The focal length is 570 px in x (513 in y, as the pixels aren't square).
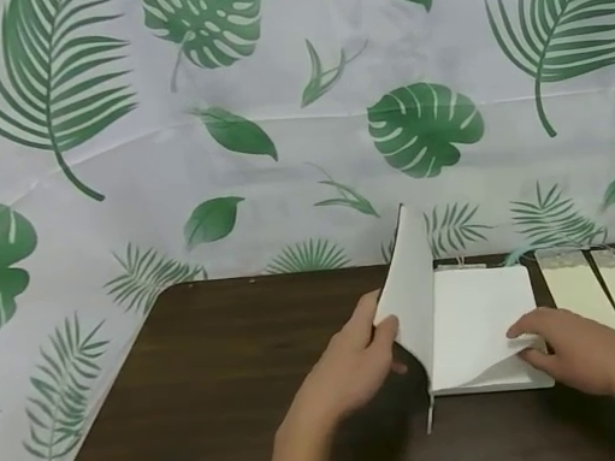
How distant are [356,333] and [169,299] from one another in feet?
1.322

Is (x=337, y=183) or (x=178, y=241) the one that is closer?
(x=337, y=183)

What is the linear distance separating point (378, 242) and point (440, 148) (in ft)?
0.600

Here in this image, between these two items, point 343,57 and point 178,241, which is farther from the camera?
point 178,241

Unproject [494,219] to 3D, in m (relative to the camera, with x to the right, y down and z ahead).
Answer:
(0.264, -0.016, 0.791)

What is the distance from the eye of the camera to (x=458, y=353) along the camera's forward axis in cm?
65.8

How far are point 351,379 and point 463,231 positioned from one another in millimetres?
374

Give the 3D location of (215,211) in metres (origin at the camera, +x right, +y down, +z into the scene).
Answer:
(-0.121, -0.030, 0.848)

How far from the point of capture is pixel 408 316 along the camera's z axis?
618 mm

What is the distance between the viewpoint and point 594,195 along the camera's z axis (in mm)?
751

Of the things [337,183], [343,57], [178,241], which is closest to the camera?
[343,57]

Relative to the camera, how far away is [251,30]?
67.6 cm

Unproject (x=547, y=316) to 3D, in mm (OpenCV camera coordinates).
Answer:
(262, 108, 607)

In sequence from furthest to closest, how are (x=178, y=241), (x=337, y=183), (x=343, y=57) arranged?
(x=178, y=241)
(x=337, y=183)
(x=343, y=57)

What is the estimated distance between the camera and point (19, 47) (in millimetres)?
640

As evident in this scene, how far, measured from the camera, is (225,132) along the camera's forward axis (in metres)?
0.774

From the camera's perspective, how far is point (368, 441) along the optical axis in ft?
2.029

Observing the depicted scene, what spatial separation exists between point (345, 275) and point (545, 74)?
0.439 meters

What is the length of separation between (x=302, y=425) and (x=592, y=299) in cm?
42.9

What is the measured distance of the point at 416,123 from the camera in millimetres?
709

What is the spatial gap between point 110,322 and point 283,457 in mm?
400

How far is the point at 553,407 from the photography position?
59.4 cm

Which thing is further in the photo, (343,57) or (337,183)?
(337,183)
